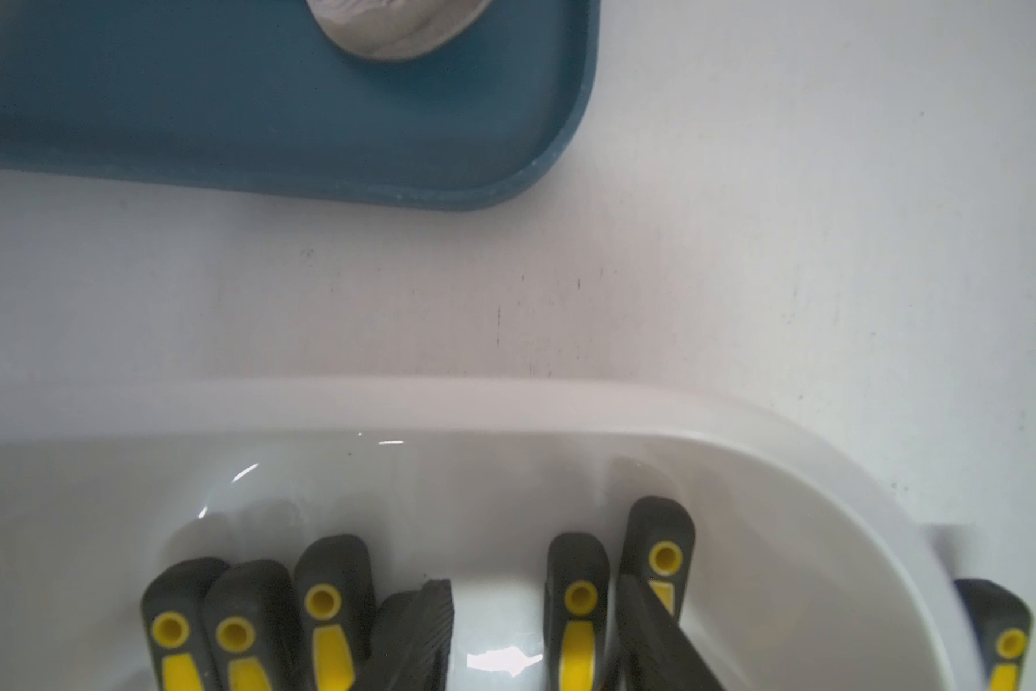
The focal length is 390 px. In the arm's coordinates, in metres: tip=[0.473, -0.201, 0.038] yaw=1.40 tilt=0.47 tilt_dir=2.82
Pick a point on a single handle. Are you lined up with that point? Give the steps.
Single handle: pixel (578, 598)
Where the gripper would land: (502, 549)
Offset right in the image ~ 0.017 m
Offset up in the image ~ -0.003 m
Image right, in the arm's axes = (cos(yaw), sin(yaw)) = (cos(1.40), sin(1.40)) = (0.170, 0.985)
Image up, in the arm's axes = (-sin(yaw), cos(yaw)) = (-0.985, 0.170)
Move = offset right * image right + offset up * image up = 0.017 * (0.170, 0.985) + (-0.003) * (-0.985, 0.170) = (0.006, 0.016) m
New position = tip + move = (0.473, -0.201) + (0.006, 0.016) = (0.479, -0.185) m
Length of the move = sqrt(0.006**2 + 0.016**2) = 0.017 m
Lined up (within 0.02 m)? 0.017 < 0.02, so yes
